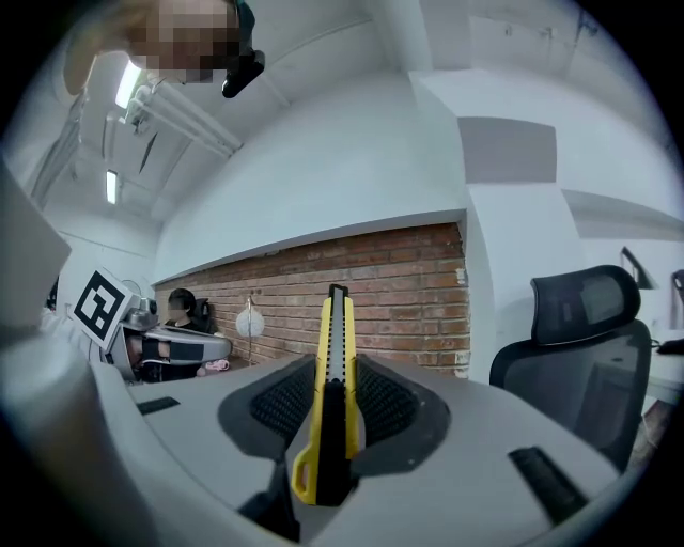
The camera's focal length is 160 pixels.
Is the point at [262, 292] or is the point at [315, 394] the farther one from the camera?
The point at [262, 292]
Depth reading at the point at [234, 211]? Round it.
39 in
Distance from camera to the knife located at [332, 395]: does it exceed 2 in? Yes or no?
Yes
